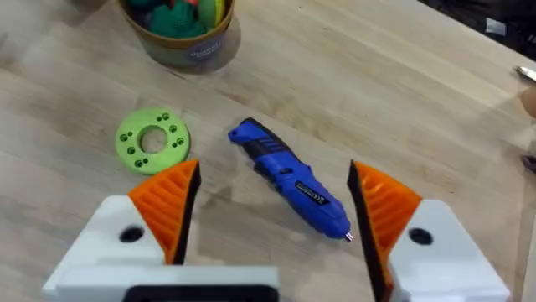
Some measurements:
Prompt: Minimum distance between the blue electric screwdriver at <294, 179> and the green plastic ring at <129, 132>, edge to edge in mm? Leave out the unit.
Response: 51

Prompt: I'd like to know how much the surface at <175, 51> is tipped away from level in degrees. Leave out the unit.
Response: 87

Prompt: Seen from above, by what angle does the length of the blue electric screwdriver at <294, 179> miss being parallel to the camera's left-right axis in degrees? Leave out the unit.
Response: 45

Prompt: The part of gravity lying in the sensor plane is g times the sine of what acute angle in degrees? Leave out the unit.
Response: 13

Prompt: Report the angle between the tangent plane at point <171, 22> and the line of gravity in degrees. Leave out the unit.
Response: 53

